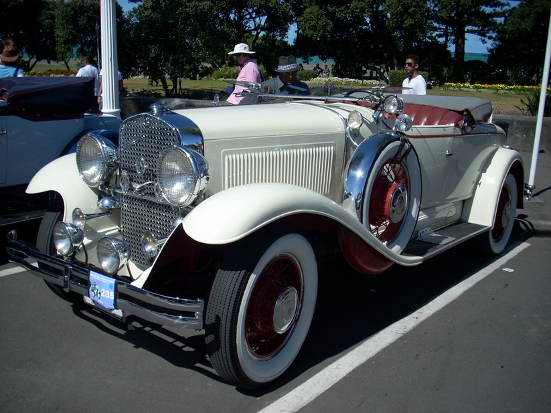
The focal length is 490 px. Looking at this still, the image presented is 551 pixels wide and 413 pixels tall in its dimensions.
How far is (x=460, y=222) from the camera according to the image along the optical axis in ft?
14.8

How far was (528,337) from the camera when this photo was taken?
3256mm

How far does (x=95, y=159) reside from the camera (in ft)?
10.1

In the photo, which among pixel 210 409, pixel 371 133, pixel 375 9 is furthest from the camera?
pixel 375 9

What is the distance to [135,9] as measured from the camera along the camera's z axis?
25516 mm

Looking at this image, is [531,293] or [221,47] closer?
[531,293]

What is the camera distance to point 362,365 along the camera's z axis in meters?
2.83

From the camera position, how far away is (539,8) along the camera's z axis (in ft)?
86.7

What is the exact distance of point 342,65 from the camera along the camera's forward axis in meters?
34.7

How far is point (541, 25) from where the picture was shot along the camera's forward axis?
91.4 feet

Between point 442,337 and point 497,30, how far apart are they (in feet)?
108

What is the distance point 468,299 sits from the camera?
383 cm

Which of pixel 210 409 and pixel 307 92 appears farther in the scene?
pixel 307 92

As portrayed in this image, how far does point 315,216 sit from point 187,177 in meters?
0.79

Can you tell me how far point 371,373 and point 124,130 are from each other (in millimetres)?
2041

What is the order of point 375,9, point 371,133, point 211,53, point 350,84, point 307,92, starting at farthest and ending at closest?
point 375,9 > point 350,84 > point 211,53 > point 307,92 > point 371,133

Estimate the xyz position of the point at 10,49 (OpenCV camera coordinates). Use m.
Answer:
(-3.08, -1.83, 5.63)

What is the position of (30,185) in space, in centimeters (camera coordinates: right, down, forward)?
(-165, -14, 327)

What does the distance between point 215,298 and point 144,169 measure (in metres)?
0.97

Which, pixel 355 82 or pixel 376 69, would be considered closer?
pixel 355 82

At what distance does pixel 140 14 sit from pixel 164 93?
960 cm

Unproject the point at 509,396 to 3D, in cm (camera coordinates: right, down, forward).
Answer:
(124, 101, 258)

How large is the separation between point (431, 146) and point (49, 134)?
12.1ft
